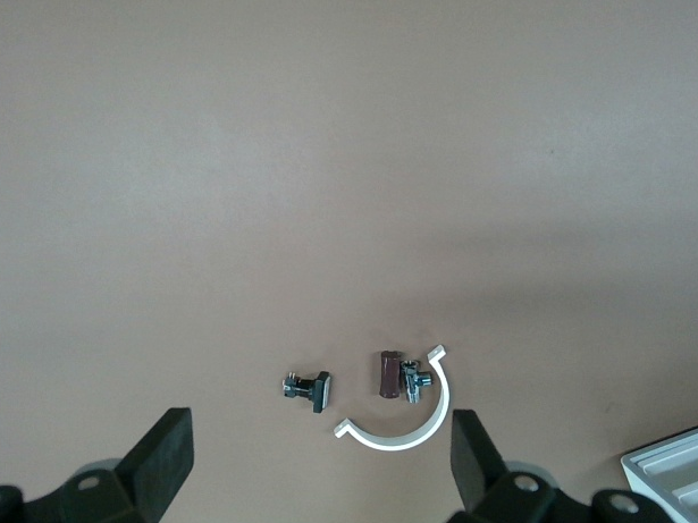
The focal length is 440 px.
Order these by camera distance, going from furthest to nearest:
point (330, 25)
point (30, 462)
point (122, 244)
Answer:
point (30, 462) → point (122, 244) → point (330, 25)

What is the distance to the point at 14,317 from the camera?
628 mm

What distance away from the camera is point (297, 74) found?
0.58 metres

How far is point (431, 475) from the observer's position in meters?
0.66

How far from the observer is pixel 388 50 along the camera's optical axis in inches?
22.64

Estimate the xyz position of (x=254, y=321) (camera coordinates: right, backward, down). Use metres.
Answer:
(-0.135, -0.627, 0.086)

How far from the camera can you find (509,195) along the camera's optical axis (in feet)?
1.97

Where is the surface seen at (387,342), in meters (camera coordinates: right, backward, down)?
(0.055, -0.630, 0.116)

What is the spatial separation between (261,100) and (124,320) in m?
0.37

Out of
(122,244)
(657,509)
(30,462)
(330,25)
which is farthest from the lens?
(30,462)

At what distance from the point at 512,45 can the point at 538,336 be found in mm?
397

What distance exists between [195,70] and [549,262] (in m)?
0.55

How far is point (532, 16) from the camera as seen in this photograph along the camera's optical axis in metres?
0.57

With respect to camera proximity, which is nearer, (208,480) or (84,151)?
(84,151)

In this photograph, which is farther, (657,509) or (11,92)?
(11,92)

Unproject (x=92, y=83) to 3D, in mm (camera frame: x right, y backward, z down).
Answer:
(-340, -583, -236)

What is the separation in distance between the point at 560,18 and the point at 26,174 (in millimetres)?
742

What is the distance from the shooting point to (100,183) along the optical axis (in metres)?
0.60

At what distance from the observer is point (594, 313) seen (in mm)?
623

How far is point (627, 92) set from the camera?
58.1 centimetres

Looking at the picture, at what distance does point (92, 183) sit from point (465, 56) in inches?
20.88

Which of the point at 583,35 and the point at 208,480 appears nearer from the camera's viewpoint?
the point at 583,35

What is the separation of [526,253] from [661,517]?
555mm
